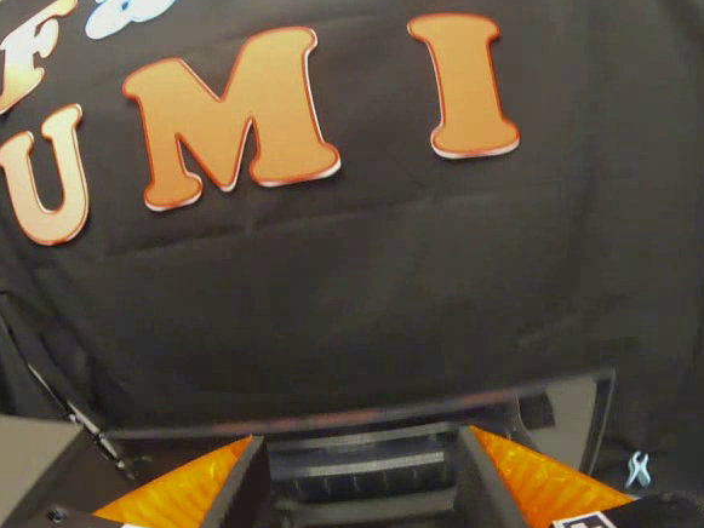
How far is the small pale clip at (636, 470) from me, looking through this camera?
83.0 centimetres
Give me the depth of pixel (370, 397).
78.9 centimetres
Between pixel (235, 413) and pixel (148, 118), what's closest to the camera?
pixel (148, 118)
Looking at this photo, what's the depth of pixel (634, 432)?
83.5 centimetres
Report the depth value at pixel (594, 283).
71.6 centimetres
